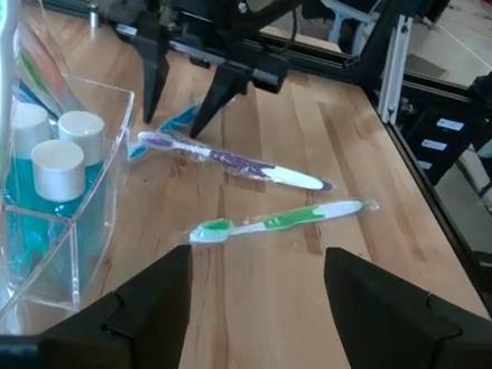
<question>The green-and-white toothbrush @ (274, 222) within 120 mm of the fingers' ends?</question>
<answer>no</answer>
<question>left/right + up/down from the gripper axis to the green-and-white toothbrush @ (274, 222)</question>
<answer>right 30 mm, down 62 mm</answer>
